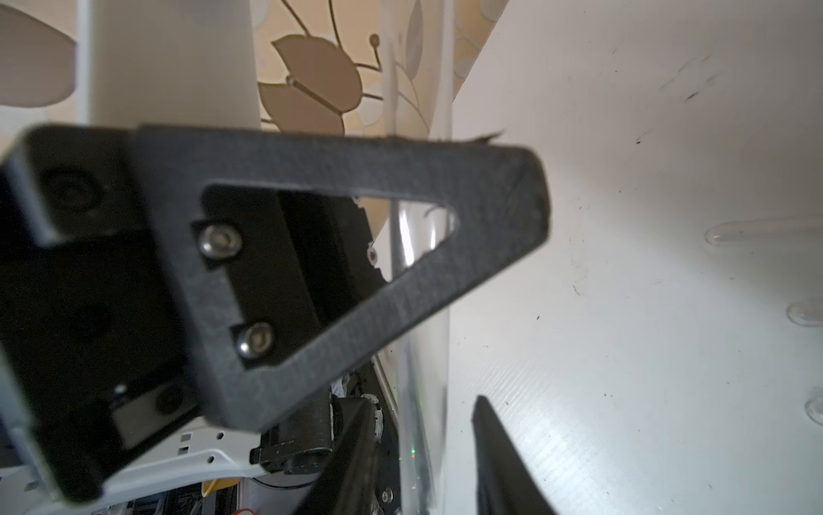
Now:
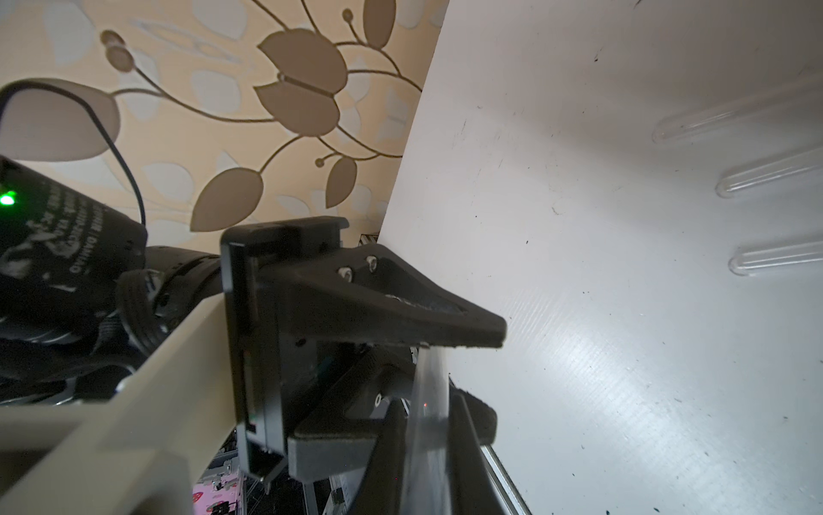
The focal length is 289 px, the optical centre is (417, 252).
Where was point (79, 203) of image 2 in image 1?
moved
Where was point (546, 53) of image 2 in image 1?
[582, 124]
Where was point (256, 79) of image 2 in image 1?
[262, 75]
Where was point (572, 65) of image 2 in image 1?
[611, 142]
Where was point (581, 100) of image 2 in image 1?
[619, 179]
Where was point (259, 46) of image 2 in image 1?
[273, 43]
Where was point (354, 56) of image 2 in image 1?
[372, 81]
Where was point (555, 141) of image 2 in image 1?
[584, 215]
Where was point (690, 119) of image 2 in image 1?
[751, 226]
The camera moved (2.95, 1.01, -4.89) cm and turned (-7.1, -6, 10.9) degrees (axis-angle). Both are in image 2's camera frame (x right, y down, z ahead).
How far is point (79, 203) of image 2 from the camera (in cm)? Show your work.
Match in image 1: it moved, so can't triangulate
Depth by eye ~ 12.6 cm
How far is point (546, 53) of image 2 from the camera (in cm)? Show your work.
Match in image 1: (582, 124)
Lens distortion: small, but non-square pixels can throw off triangulation
Depth by eye ~ 30.0 cm
